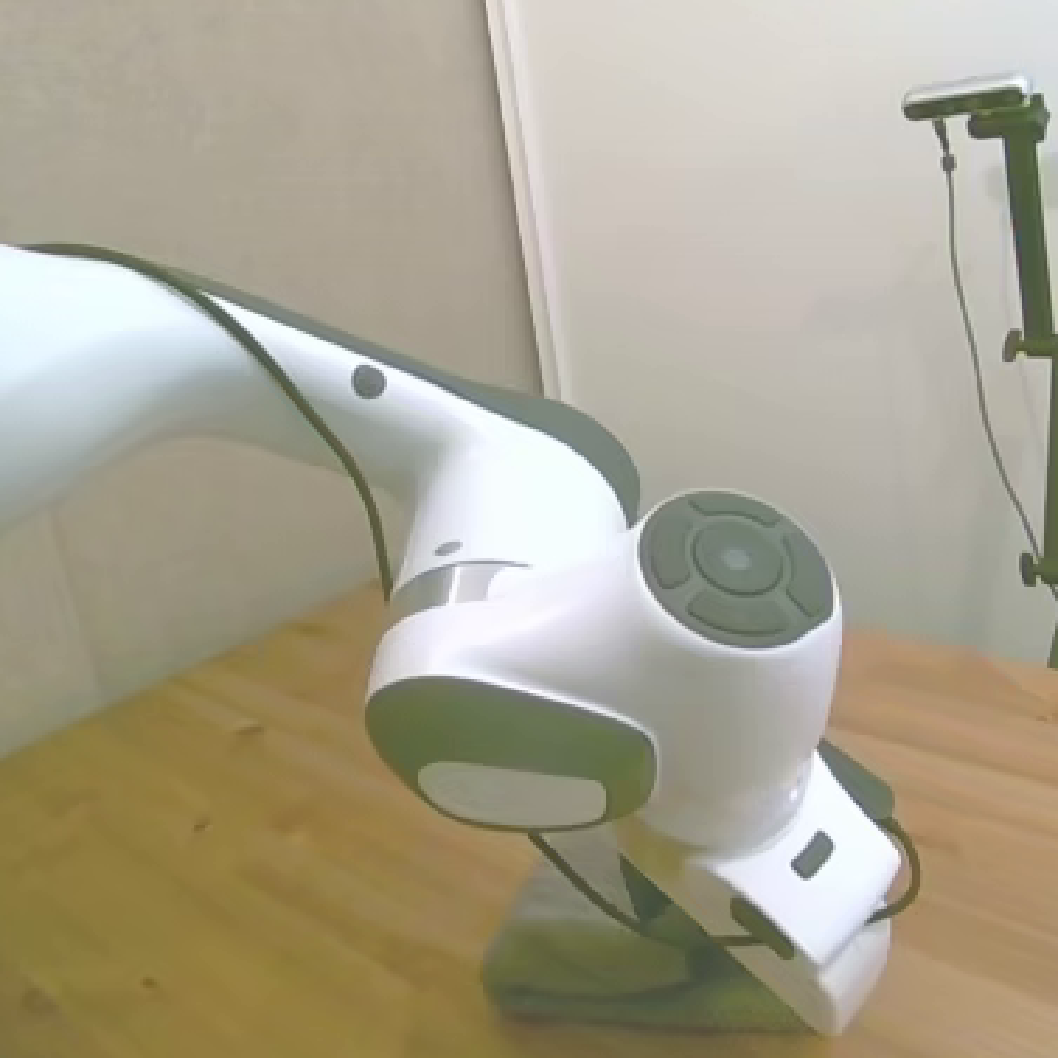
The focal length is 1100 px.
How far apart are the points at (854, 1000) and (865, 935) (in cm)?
3.0
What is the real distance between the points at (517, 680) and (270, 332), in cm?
16.4
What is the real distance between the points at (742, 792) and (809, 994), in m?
0.138
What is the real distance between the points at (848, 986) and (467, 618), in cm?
23.2
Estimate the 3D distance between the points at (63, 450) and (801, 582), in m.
0.246
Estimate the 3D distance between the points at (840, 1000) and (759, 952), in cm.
5.2
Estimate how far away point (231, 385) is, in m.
0.422
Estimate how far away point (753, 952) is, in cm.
50.7
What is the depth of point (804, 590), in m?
0.378
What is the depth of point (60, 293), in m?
0.359
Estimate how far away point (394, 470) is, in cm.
47.5
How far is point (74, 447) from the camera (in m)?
0.356
